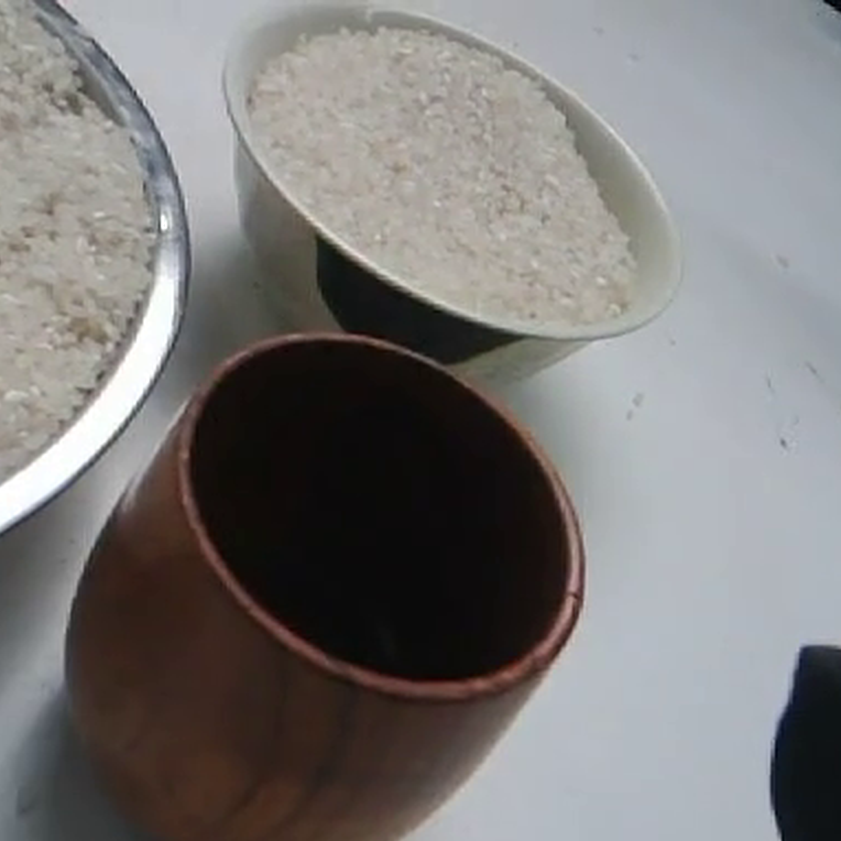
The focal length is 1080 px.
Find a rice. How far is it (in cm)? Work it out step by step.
Position in the image: (432, 155)
Edges: (278, 60), (630, 282)
Span in pixels = sqrt((630 - 278)^2 + (282 - 60)^2) = 416 px
Actual span ≈ 10.7 cm
Distance = focal length * actual span / span in pixels = 1080 * 10.7 / 416 = 27.8 cm
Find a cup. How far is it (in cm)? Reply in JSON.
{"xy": [329, 595], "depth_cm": 22.2}
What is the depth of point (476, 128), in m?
0.300
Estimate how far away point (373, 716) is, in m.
0.144
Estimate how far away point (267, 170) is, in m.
0.238
